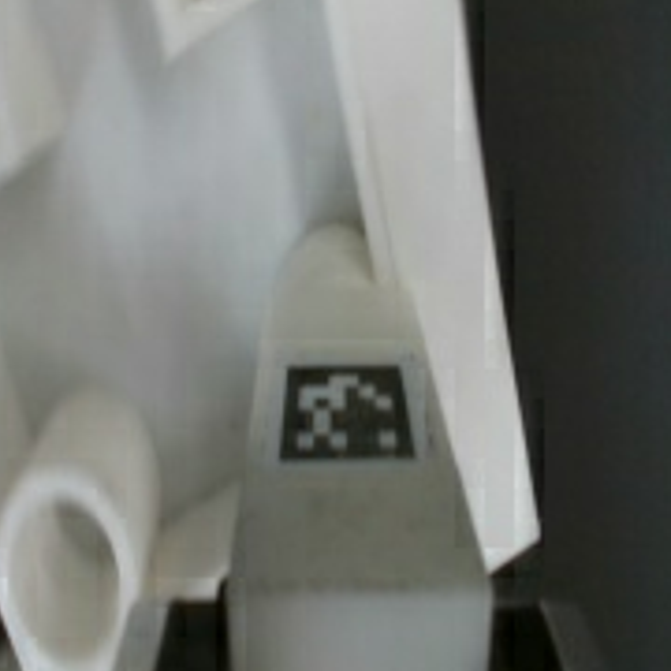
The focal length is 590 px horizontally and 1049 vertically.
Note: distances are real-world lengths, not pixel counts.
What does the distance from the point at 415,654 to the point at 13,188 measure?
12.5 cm

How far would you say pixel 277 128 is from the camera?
0.479 ft

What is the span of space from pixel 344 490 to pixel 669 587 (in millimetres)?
147

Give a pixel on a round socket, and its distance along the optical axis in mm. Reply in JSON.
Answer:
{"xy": [65, 538], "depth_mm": 160}

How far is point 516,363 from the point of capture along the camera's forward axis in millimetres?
164

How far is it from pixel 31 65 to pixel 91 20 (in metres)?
0.017

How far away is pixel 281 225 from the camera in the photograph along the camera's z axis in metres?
0.151

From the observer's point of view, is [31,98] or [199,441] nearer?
[31,98]

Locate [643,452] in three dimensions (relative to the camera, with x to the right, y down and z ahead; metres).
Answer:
(0.087, 0.019, 0.171)

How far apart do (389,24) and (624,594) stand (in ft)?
0.412

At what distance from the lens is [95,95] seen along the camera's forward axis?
142 mm

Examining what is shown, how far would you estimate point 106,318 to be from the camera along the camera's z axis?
153mm

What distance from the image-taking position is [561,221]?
15.6 centimetres

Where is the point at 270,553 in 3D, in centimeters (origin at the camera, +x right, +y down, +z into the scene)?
(-0.8, 1.4, 6.9)

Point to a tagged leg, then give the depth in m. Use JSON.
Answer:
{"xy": [352, 370], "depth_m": 0.093}

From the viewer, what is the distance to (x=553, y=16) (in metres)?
0.146

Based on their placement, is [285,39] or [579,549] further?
[579,549]

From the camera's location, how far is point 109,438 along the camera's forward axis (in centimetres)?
14.2
